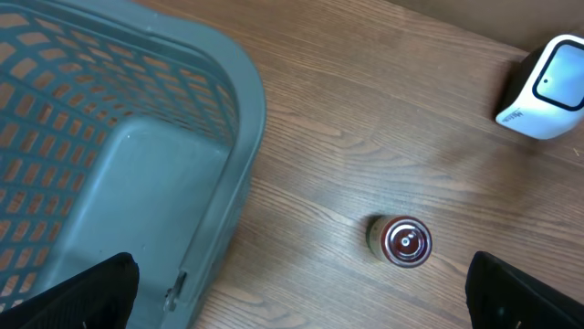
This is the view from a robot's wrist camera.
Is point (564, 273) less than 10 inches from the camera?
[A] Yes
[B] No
[B] No
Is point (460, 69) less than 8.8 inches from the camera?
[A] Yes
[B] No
[B] No
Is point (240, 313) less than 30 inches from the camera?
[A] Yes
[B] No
[A] Yes
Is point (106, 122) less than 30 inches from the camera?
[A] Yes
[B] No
[A] Yes
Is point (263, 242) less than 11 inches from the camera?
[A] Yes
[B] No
[B] No
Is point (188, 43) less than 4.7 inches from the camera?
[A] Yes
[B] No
[B] No
